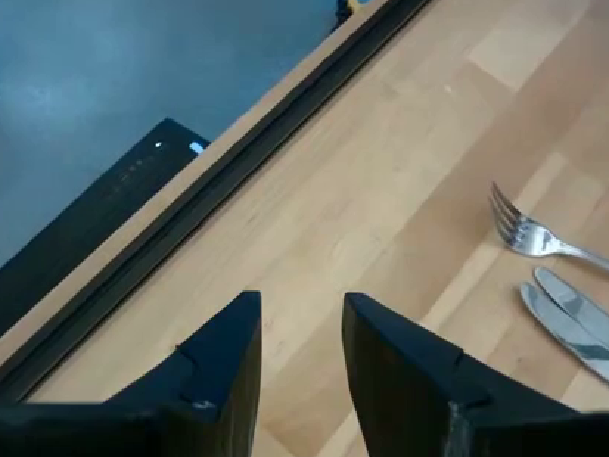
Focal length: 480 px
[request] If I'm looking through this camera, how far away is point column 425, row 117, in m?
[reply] approx. 0.372 metres
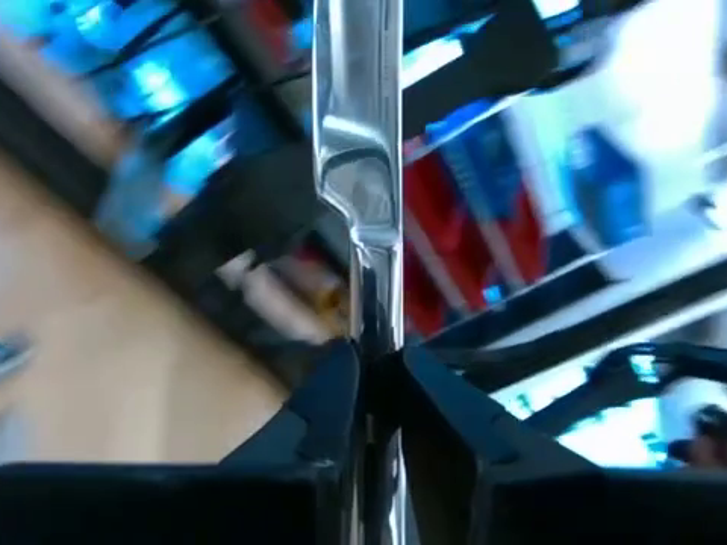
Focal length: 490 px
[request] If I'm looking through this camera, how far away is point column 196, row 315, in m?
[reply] approx. 0.446 metres
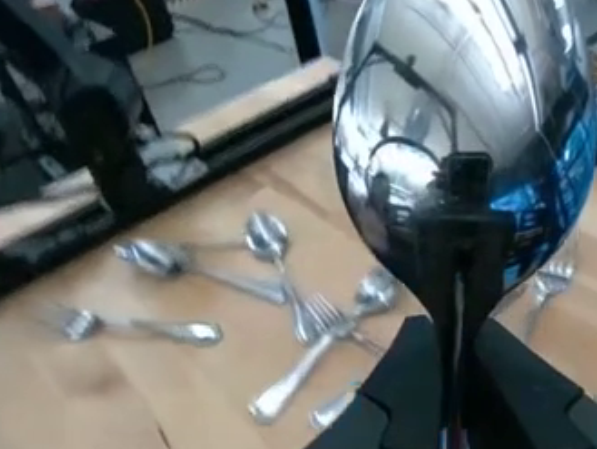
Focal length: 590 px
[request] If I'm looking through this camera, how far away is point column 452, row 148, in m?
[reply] approx. 0.094 metres
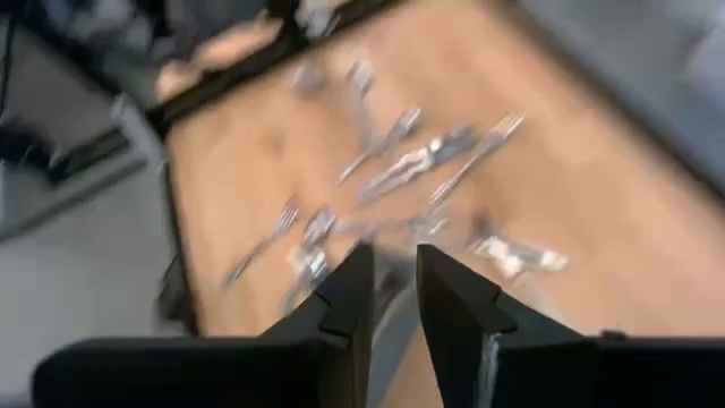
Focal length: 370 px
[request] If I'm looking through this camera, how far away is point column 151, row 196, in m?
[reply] approx. 1.909 metres
